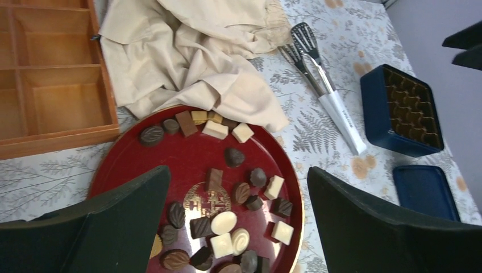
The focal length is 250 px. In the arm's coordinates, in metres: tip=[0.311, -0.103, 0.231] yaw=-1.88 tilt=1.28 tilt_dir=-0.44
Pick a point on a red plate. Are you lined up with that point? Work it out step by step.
Red plate: at (193, 153)
Spot straight below the gripper: (179, 206)
Gap right in the image ≈ 0.016 m
Gap up in the image ≈ 0.078 m
Image right, in the arm's axes = (cos(yaw), sin(yaw)) = (cos(-1.88), sin(-1.88)) = (-0.304, -0.953)
Image up, in the arm's axes = (-sin(yaw), cos(yaw)) = (0.953, -0.304)
Move = gap right · image right + gap up · image up = 0.016 · (-0.304, -0.953) + 0.078 · (0.953, -0.304) = (0.069, -0.039) m
Goal = tip + move = (0.311, -0.103) + (0.069, -0.039) = (0.380, -0.142) m
Distance to move = √(0.069² + (-0.039)²) = 0.079 m
Lined up (within 0.02 m)? 0.079 ≥ 0.02, so no
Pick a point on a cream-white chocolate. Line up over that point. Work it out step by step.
Cream-white chocolate: at (283, 230)
Spot straight below the gripper: (179, 206)
Gap right in the image ≈ 0.159 m
Gap up in the image ≈ -0.028 m
Image right, in the arm's axes = (cos(yaw), sin(yaw)) = (cos(-1.88), sin(-1.88)) = (-0.304, -0.953)
Image up, in the arm's axes = (-sin(yaw), cos(yaw)) = (0.953, -0.304)
Move = gap right · image right + gap up · image up = 0.159 · (-0.304, -0.953) + (-0.028) · (0.953, -0.304) = (-0.075, -0.143) m
Goal = tip + move = (0.311, -0.103) + (-0.075, -0.143) = (0.236, -0.246) m
Distance to move = √((-0.075)² + (-0.143)²) = 0.161 m
Lined up before the move (within 0.02 m)? 0.161 ≥ 0.02, so no
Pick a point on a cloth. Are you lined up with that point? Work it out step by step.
Cloth: at (179, 45)
Spot straight below the gripper: (179, 206)
Gap right in the image ≈ -0.026 m
Gap up in the image ≈ 0.237 m
Image right, in the arm's axes = (cos(yaw), sin(yaw)) = (cos(-1.88), sin(-1.88)) = (-0.304, -0.953)
Image up, in the arm's axes = (-sin(yaw), cos(yaw)) = (0.953, -0.304)
Move = gap right · image right + gap up · image up = -0.026 · (-0.304, -0.953) + 0.237 · (0.953, -0.304) = (0.234, -0.047) m
Goal = tip + move = (0.311, -0.103) + (0.234, -0.047) = (0.545, -0.150) m
Distance to move = √(0.234² + (-0.047)²) = 0.239 m
Lined up (within 0.02 m)? 0.239 ≥ 0.02, so no
